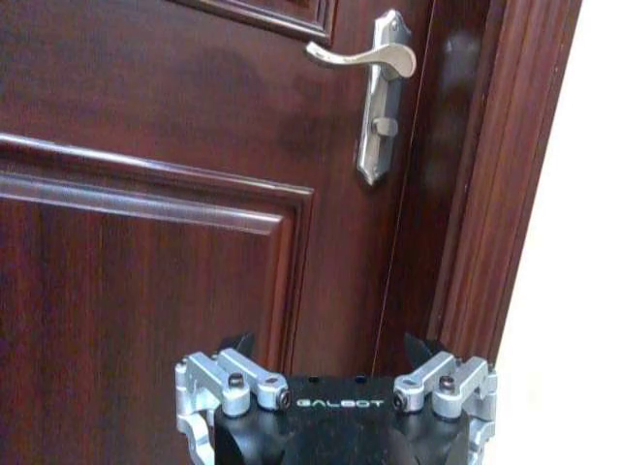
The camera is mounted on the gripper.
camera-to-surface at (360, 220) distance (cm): 41.4
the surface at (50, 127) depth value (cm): 32.8
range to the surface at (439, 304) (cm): 33.8
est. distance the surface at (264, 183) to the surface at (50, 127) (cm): 22.7
